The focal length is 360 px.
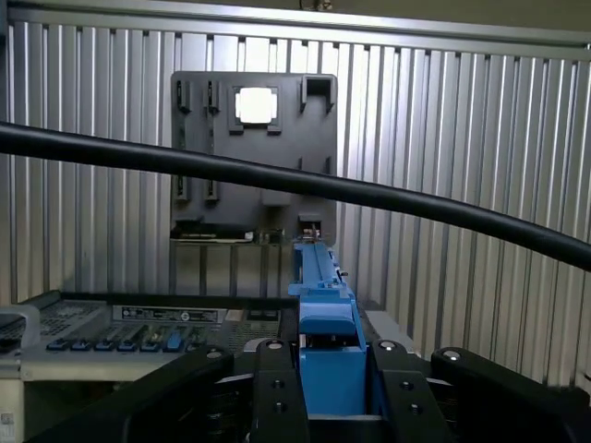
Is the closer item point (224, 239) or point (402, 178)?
point (224, 239)

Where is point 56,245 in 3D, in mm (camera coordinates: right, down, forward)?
(-303, 26, 457)

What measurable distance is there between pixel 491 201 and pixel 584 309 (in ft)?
0.655

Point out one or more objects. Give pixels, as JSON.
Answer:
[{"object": "disk", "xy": [322, 278]}]

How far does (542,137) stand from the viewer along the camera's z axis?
48.4 centimetres

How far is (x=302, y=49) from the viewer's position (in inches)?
18.13

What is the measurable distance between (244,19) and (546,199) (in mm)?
464

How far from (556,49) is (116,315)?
2.199 feet

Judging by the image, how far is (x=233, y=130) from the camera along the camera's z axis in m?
0.445

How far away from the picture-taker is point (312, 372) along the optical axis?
11.3 centimetres

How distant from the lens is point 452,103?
0.478 meters

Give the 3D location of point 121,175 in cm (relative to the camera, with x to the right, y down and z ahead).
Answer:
(-21.9, -6.3, 45.6)

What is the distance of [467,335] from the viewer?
0.495m

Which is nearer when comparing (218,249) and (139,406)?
(139,406)

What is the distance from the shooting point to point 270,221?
0.460m

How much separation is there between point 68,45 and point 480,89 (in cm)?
52.8

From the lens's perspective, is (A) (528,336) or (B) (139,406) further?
(A) (528,336)

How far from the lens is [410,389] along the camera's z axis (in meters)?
0.087
